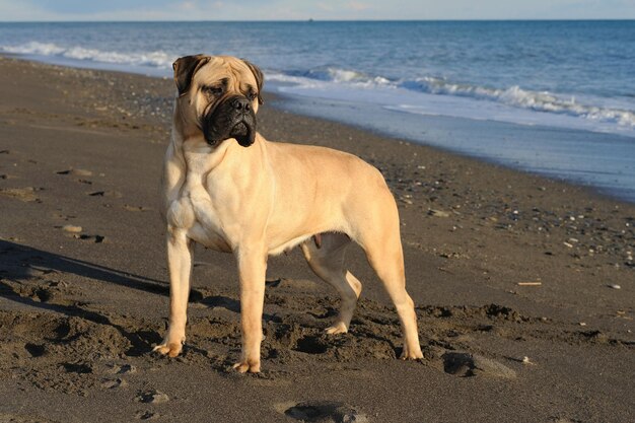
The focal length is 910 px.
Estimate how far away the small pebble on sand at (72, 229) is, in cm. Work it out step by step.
Edge pixels: (62, 227), (82, 230)
Actual size ≈ 17.7 cm
Size in the image = sqrt((82 - 62)^2 + (230 - 227)^2) = 20 px
Depth = focal length * actual size / size in the image = 910 * 17.7 / 20 = 805.4 cm
